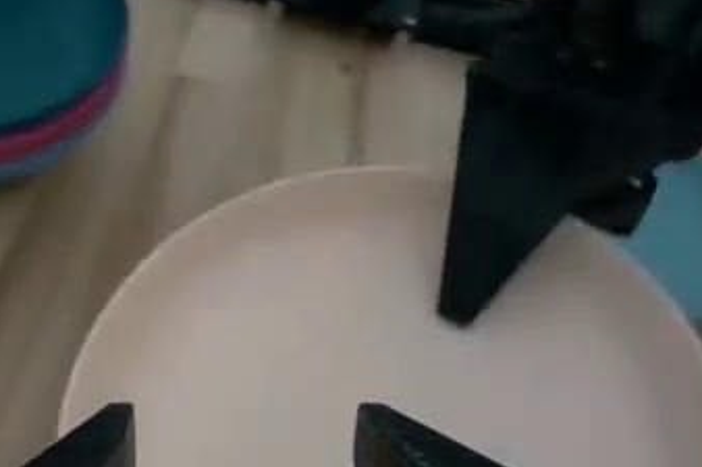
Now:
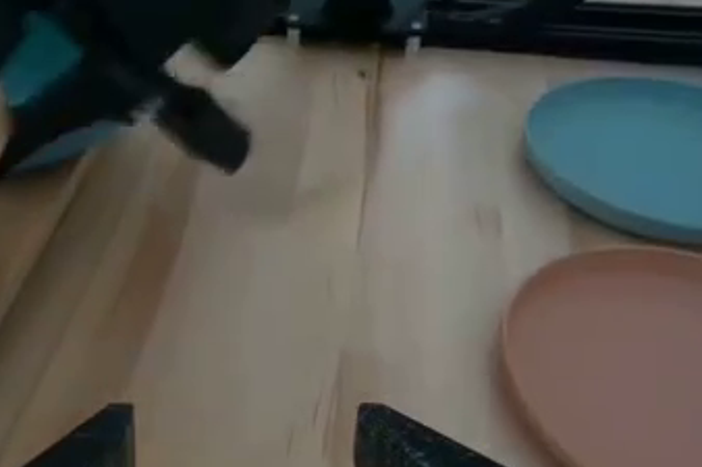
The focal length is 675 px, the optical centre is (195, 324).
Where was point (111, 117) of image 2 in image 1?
moved
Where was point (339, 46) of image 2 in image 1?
[319, 29]
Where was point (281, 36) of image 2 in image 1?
[258, 4]
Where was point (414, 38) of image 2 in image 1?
[404, 33]
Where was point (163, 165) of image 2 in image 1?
[125, 160]
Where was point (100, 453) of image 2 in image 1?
on the gripper
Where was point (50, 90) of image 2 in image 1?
moved
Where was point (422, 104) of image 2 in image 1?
[407, 116]
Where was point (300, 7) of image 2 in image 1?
out of view
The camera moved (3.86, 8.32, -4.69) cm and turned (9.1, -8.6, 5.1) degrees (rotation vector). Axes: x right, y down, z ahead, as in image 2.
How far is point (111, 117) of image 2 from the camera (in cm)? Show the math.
In image 1: it moved, so can't triangulate
Estimated depth ≈ 27.0 cm
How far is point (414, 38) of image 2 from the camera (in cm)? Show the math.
In image 1: (404, 33)
Lens distortion: small
Corrected for the turn = (404, 33) rotated by (-9.1, 8.6, -5.1) degrees = (483, 119)
Parallax in y = 119 - 38 = 81 px
Pixels from centre = 119 - 324 = -205 px
Depth = (focal length · move down - pixels from centre · move ahead) / parallax = (675 · 8.32 - (-205) · (-4.69)) / 81 = (5616 - 961.45) / 81 = 4654.55 / 81 = 57.5 cm
